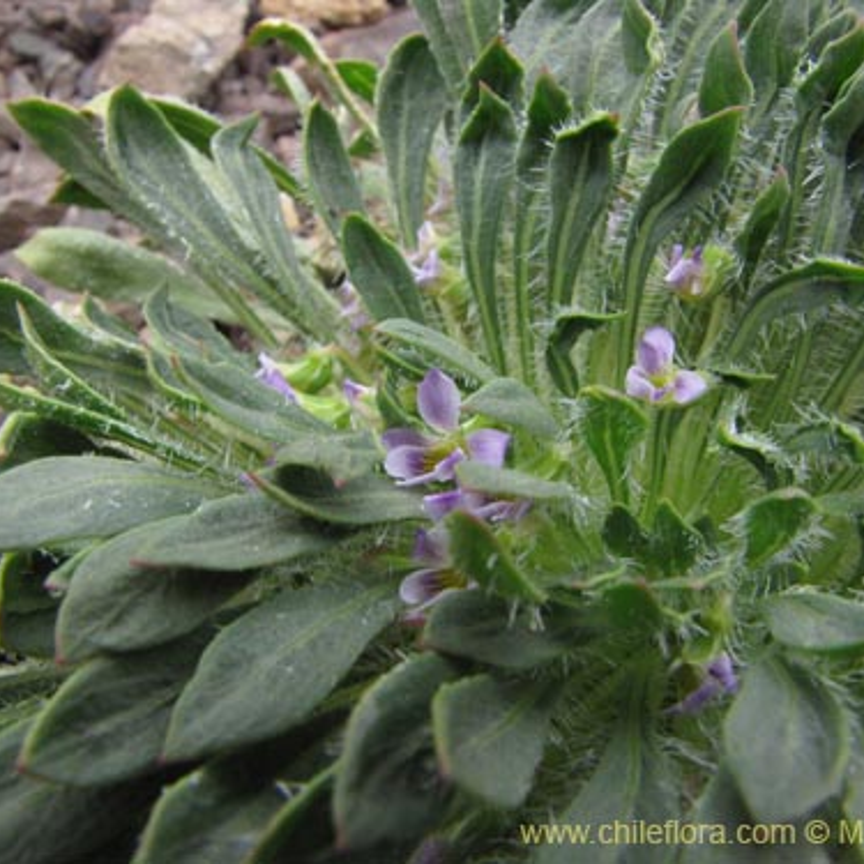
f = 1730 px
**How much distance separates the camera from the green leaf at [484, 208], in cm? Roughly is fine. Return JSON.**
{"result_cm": 16}

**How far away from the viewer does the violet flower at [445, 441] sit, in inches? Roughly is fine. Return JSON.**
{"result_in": 6}

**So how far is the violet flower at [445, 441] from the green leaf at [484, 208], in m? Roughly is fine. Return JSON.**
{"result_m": 0.03}

